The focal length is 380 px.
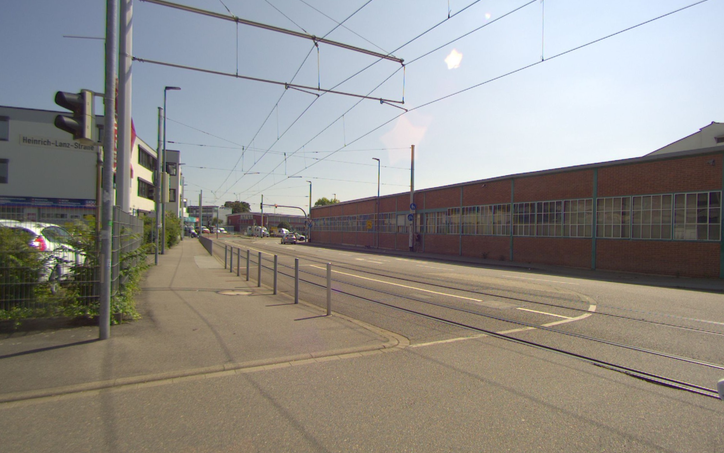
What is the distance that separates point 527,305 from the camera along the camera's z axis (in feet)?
25.9

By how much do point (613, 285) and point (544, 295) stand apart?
15.1ft

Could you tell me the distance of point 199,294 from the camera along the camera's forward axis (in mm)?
7954

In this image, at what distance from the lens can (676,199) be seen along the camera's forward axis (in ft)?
55.1

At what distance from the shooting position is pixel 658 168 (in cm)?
1711

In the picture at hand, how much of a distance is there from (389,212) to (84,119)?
37.5 metres

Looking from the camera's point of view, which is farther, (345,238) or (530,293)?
(345,238)

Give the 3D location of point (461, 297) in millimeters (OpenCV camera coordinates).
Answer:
(2311, 1585, 8763)

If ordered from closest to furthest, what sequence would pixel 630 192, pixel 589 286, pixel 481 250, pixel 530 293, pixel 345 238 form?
1. pixel 530 293
2. pixel 589 286
3. pixel 630 192
4. pixel 481 250
5. pixel 345 238

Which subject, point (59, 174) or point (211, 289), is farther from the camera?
point (59, 174)

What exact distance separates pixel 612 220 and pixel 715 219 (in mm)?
3916

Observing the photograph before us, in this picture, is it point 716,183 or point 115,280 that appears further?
point 716,183

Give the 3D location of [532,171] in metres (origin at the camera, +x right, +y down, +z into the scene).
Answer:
(10.06, -3.11, 22.39)

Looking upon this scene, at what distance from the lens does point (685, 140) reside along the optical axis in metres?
29.8

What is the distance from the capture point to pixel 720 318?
6958mm

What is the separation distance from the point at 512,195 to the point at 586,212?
460cm

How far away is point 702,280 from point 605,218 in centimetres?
569

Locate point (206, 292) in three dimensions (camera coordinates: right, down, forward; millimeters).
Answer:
(-3398, 1388, 8380)

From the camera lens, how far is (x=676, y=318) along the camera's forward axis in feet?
22.6

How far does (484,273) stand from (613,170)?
953cm

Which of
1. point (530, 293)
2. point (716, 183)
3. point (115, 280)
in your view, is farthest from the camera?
point (716, 183)

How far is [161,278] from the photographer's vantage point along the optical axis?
33.0 ft

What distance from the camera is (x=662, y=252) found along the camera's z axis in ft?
55.4
